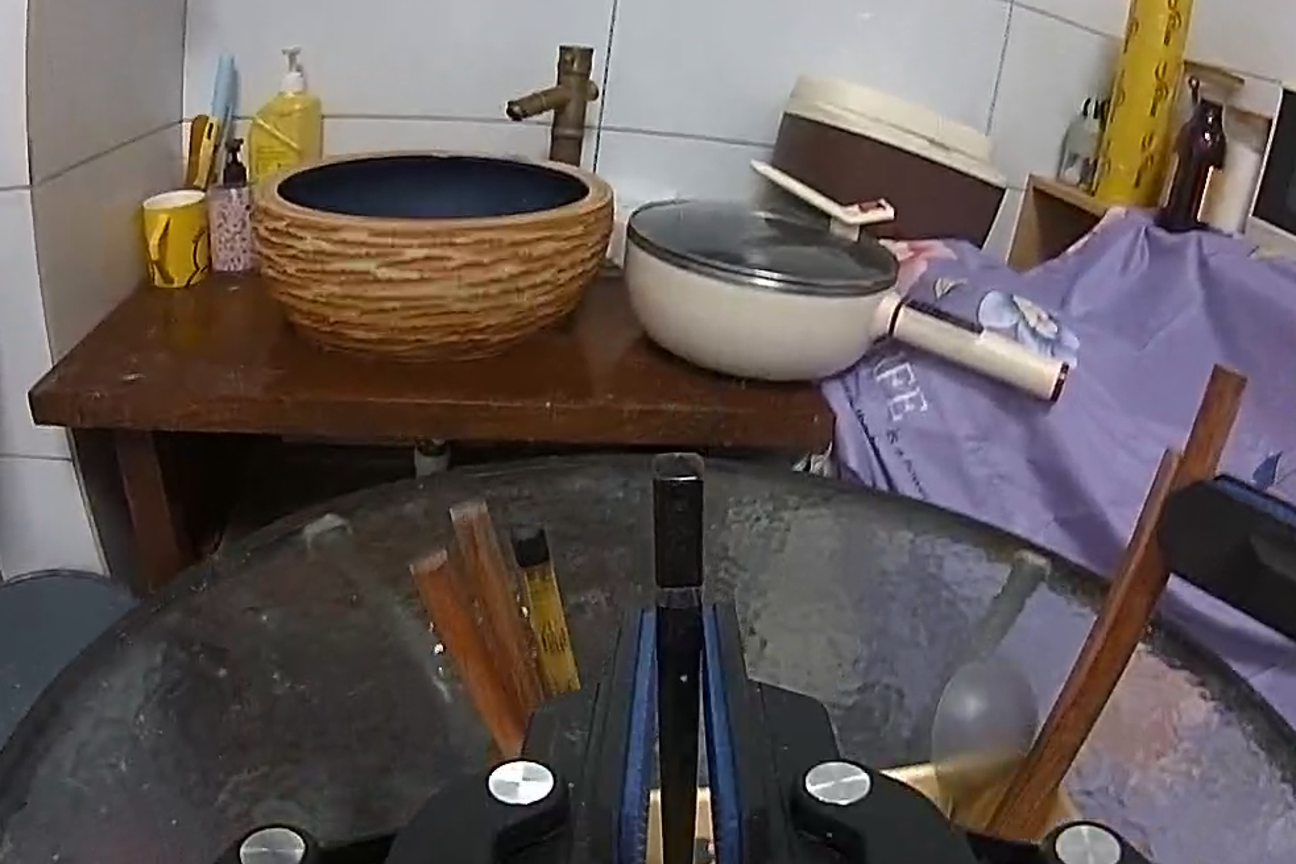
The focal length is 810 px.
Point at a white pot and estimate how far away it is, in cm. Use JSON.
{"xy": [752, 304], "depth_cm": 72.2}
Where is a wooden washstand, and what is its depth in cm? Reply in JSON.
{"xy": [422, 389], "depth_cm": 69.6}
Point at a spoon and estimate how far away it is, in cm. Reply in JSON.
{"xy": [982, 706], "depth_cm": 20.4}
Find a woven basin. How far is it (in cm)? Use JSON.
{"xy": [435, 251], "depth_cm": 65.2}
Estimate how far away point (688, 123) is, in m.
1.06
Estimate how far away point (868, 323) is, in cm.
76.1
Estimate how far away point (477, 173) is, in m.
0.93
